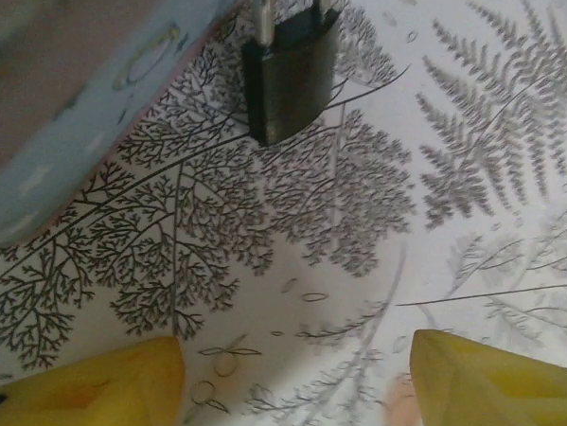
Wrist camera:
Q: Which object, the spot at pixel [183, 62] or the spot at pixel [385, 55], has more distance to the camera?
A: The spot at pixel [385, 55]
Q: What is the direct line distance between the spot at pixel [365, 258] and the spot at pixel [505, 21]? Answer in m.
A: 0.149 m
Q: Depth check: which is nearer the camera, the spot at pixel [524, 267] or the spot at pixel [341, 383]?
A: The spot at pixel [341, 383]
Q: Camera-wise, the spot at pixel [365, 258] or the spot at pixel [133, 324], which is closer?
A: The spot at pixel [133, 324]
Q: The spot at pixel [505, 21] closer than 0.1 m to the lens? (yes/no)
A: No
Q: Using depth, how far is the spot at pixel [385, 55] from the spot at pixel [183, 62]? Answer in m.
A: 0.080 m
Q: Judging from the image, how far is the spot at pixel [524, 267] from the spot at pixel [341, 383]? Answer in m.
A: 0.106 m
